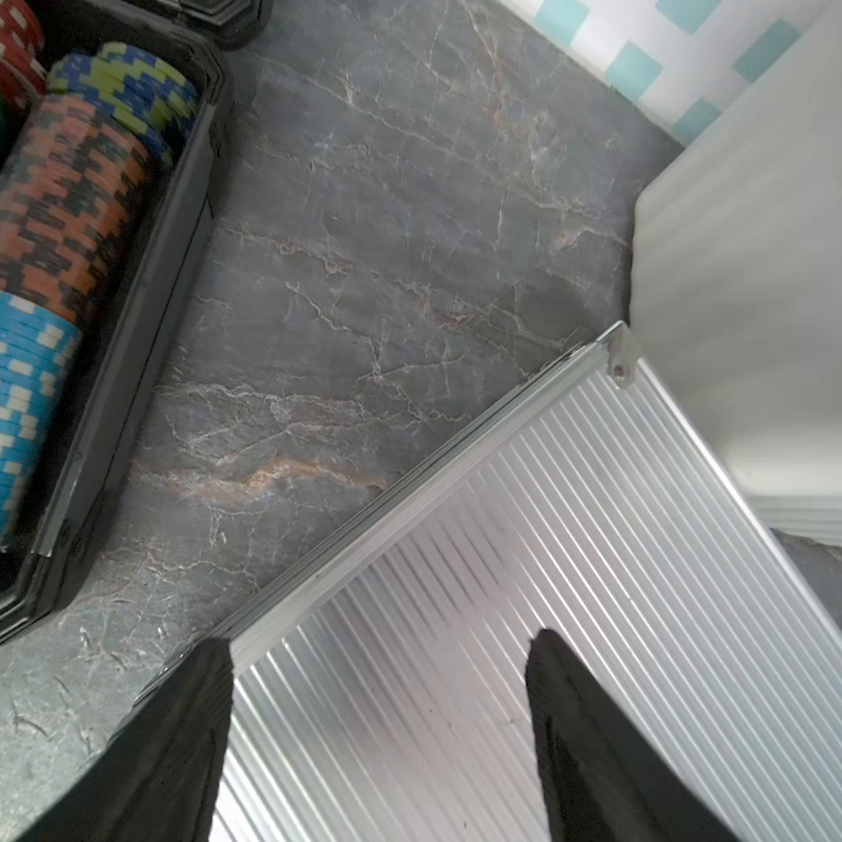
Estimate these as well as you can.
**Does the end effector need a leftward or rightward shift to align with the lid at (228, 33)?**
left

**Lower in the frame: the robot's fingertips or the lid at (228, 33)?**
the robot's fingertips

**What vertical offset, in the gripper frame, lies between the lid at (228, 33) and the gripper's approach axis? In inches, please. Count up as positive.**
5.2

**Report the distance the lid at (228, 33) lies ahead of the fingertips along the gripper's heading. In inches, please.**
7.0

